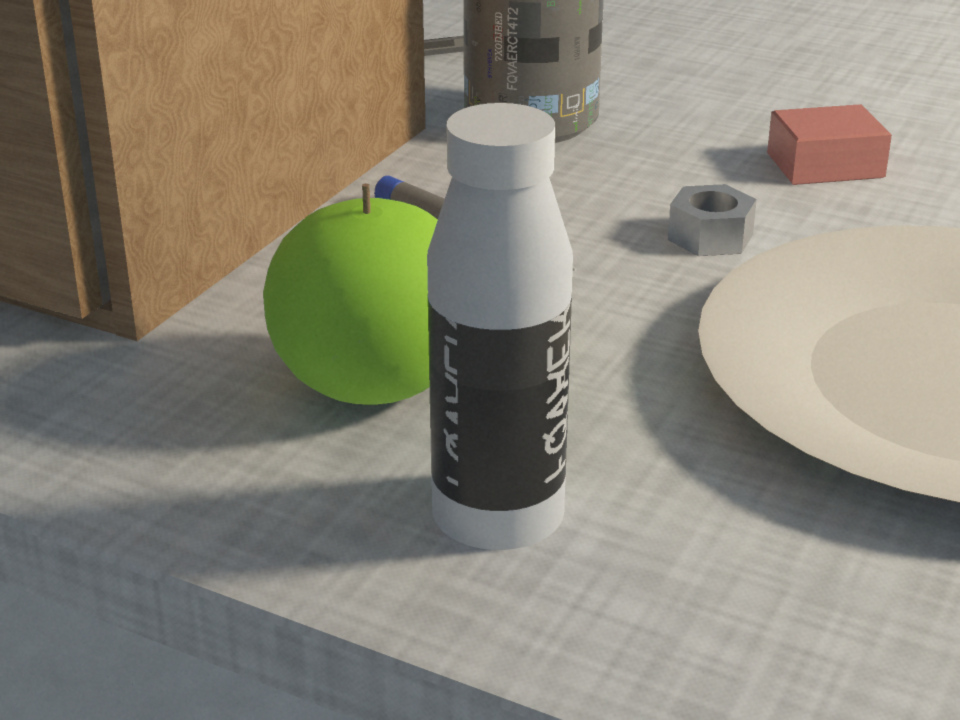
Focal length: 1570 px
If you measured from the camera, would the nut at [711, 219] or the point at [469, 372] be closer? Answer in a sentence. That's the point at [469, 372].
Based on this photo, what's the distance between the point at [110, 36] and the nut at [711, 219]? Answer in inches. Answer in a sentence. It comes to 9.9in.
Which has the larger distance to the camera, the bottle at [499, 332] or the block at [828, 144]? Answer in a sentence. The block is more distant.
What's the z-distance of the point at [245, 711] from the camera? Answer in inches. Tell me briefly. 54.0in from the camera.
